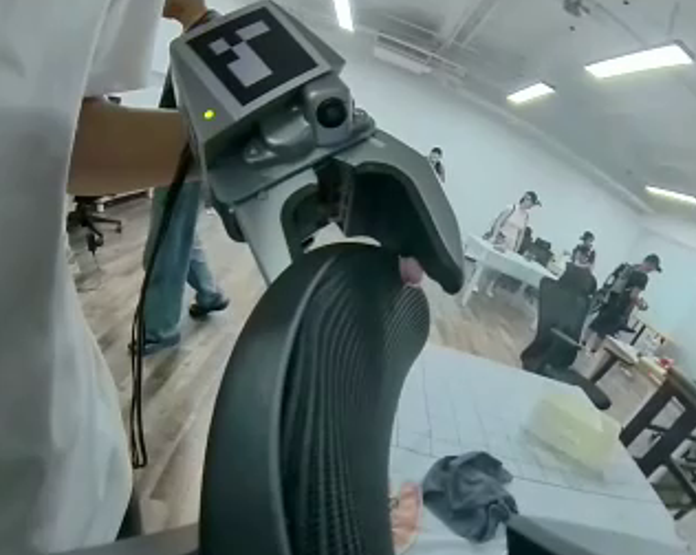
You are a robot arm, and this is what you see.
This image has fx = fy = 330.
- pixel (454, 186) z-depth: 5.34 meters
- pixel (507, 324) z distance from camera: 3.81 meters
- pixel (664, 254) to pixel (225, 318) straight line: 6.88 meters
- depth gap pixel (225, 318) vs pixel (430, 362): 1.29 meters
- spatial distance pixel (639, 115) to pixel (507, 324): 3.90 meters
